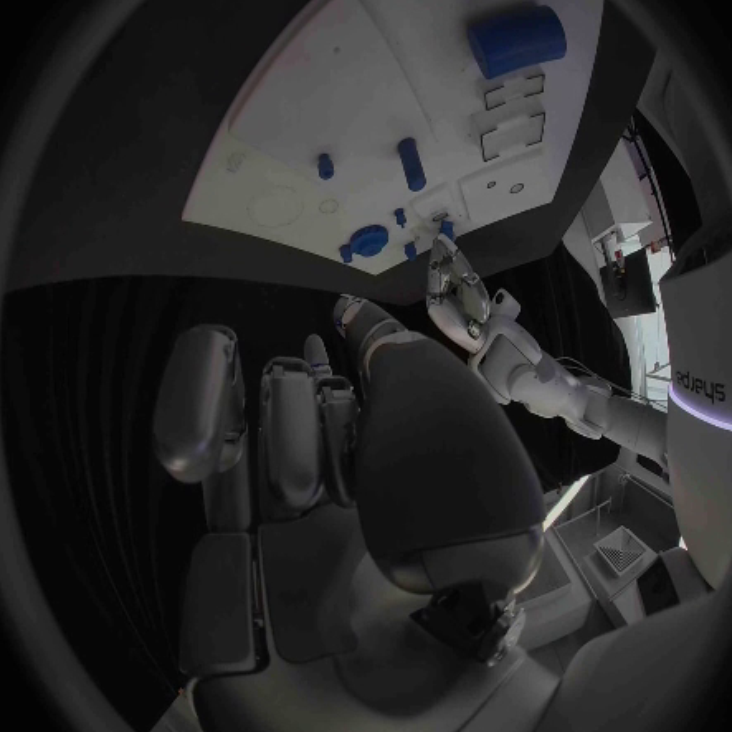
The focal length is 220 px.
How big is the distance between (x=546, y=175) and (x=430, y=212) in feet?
0.59

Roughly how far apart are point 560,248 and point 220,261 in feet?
5.08

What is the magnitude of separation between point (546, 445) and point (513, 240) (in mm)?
1033

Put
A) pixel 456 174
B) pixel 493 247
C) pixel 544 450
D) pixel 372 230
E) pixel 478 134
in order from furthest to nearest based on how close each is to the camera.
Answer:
pixel 544 450
pixel 493 247
pixel 372 230
pixel 456 174
pixel 478 134

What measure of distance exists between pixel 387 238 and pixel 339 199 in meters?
0.11

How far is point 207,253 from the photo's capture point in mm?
241

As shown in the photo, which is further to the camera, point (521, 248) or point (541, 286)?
point (541, 286)

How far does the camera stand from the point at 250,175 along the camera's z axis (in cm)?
16.1

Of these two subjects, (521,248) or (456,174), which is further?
(521,248)

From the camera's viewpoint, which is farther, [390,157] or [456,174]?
[456,174]

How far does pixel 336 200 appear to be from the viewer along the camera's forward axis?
232 mm

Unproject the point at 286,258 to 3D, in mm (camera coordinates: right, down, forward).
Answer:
(-128, -139, 329)

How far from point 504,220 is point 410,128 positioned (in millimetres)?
311

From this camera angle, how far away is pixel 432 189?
0.792ft

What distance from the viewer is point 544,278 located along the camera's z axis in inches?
39.65

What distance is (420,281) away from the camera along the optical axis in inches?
25.55

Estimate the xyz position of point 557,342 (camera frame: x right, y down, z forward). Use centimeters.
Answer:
(114.3, -11.2, 102.4)

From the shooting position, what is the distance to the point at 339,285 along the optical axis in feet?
1.68

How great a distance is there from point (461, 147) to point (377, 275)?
33.8 cm

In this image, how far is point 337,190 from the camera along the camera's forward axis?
20.0cm

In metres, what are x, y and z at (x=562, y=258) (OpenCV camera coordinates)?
(1.150, -0.508, 0.932)

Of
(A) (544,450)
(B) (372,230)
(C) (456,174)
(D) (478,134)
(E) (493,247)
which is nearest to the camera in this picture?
(D) (478,134)

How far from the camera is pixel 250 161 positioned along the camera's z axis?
0.478ft
